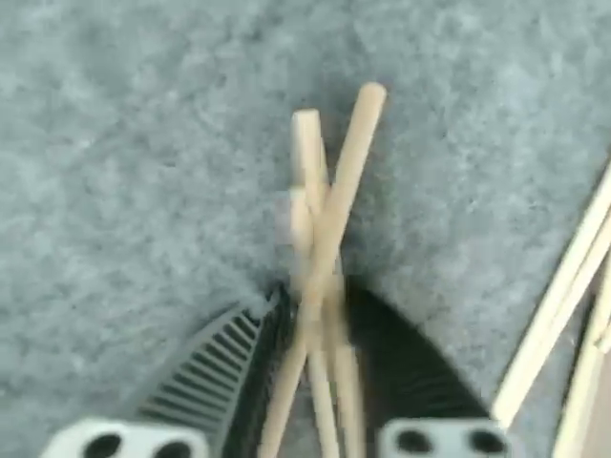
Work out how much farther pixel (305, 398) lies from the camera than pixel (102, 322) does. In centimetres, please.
2.9 centimetres
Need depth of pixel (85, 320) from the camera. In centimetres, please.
10.4 centimetres
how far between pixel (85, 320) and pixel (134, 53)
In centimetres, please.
6.2 centimetres
